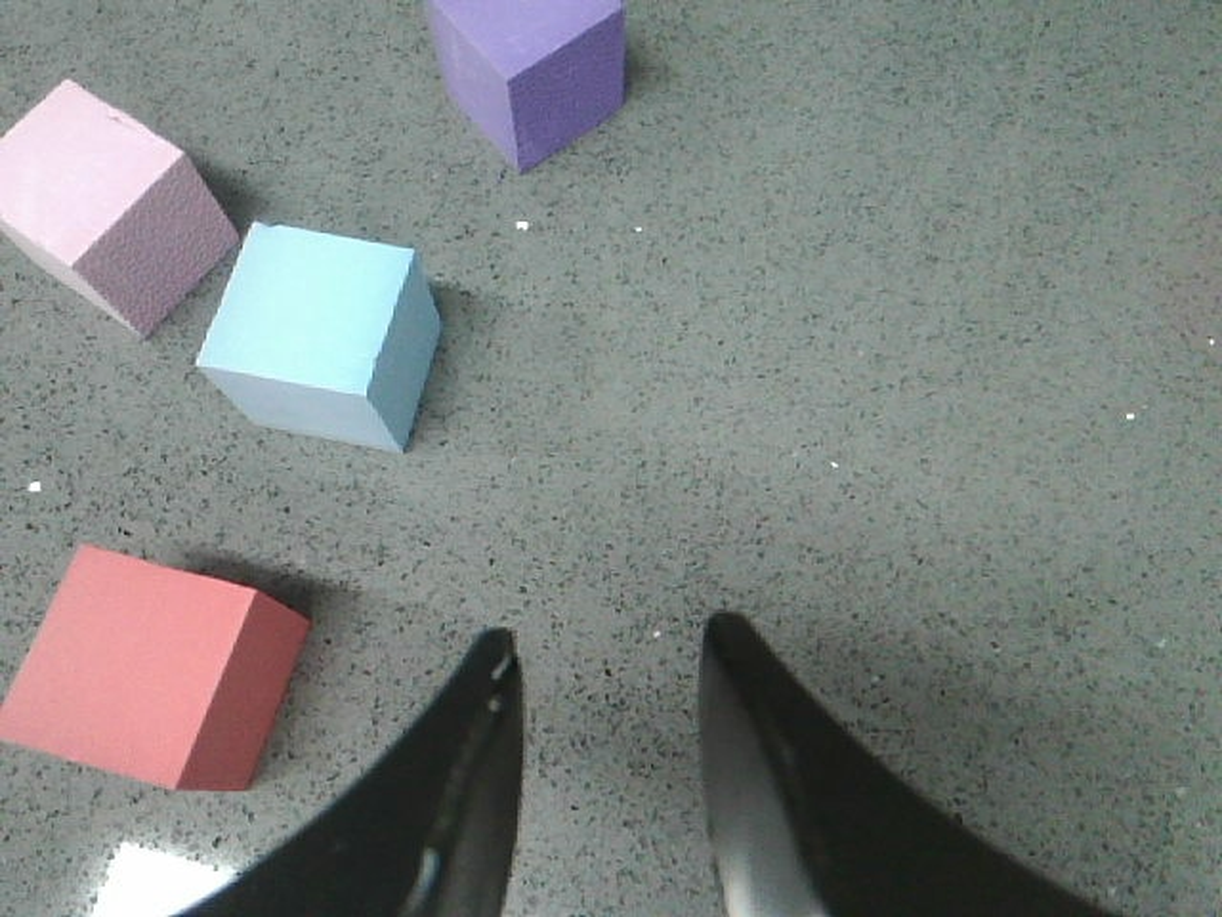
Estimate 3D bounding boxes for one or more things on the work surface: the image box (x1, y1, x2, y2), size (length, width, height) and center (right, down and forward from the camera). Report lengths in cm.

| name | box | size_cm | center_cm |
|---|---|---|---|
| light blue cube | [197, 224, 441, 451] | [6.4, 6.2, 6.1] | [-10.5, -4.1, 35.9] |

